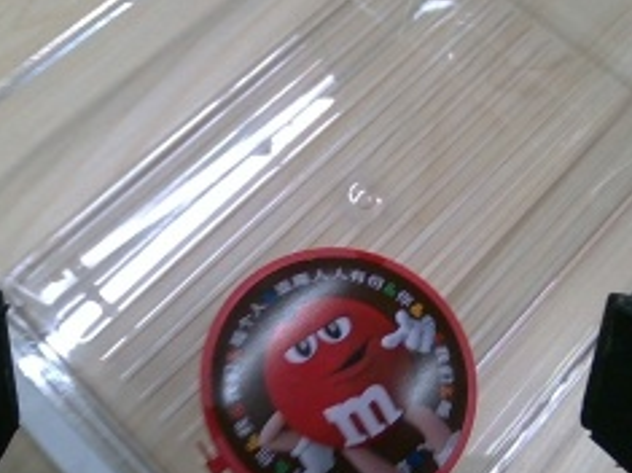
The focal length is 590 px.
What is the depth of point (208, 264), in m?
0.227
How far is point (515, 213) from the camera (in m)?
0.234
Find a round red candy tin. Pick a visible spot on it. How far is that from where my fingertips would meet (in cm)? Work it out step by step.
Where the fingertips would meet: at (310, 322), depth ≈ 11.2 cm
Round red candy tin: at (340, 372), depth ≈ 13.4 cm
Forward = object depth - fingertip depth = 13.4 - 11.2 = 2.2 cm
Right of the fingertips ≈ 0.9 cm
Down from the fingertips ≈ 1.2 cm
Total distance = √(forward² + right² + down²) = √(2.2² + 0.9² + 1.2²) = 2.7 cm
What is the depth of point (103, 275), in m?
0.225
